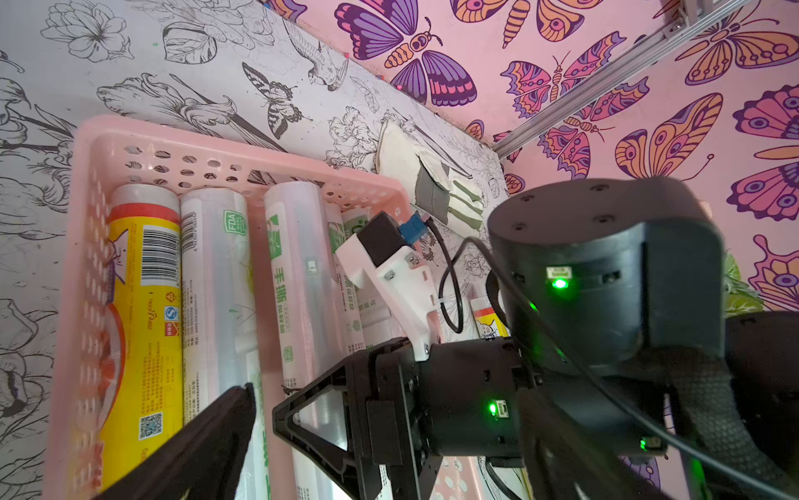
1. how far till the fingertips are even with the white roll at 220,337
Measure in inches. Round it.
3 in
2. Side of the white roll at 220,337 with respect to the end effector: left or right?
left
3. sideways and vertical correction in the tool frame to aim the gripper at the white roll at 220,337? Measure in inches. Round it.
4 in left / 2 in down
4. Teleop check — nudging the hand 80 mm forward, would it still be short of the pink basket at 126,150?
yes
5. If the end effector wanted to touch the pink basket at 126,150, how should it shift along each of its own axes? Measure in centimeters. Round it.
16 cm left / 6 cm up / 12 cm forward
